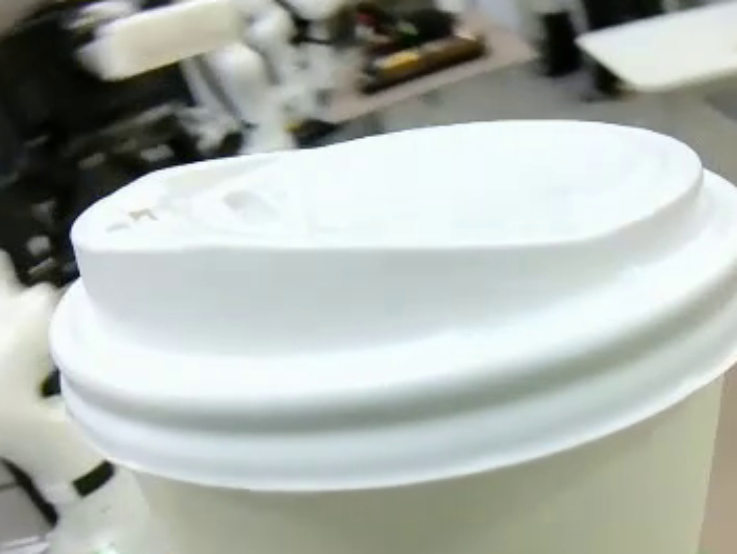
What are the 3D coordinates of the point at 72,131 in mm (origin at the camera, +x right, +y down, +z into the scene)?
(-153, -77, 371)

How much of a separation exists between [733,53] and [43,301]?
55.55 inches

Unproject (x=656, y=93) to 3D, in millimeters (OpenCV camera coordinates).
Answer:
(576, -381, 1451)

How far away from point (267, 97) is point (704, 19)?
4.046ft

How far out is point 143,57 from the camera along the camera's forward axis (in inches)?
12.60

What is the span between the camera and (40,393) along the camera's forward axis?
78.5cm

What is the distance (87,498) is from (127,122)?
1.859ft

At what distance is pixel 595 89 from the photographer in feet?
14.232

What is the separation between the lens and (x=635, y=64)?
1.605 m

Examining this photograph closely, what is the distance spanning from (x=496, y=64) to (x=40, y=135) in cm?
174.6

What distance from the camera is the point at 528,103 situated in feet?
14.696

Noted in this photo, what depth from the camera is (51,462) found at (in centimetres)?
78.7

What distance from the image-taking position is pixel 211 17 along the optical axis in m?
0.337

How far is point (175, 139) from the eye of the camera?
1.438 feet
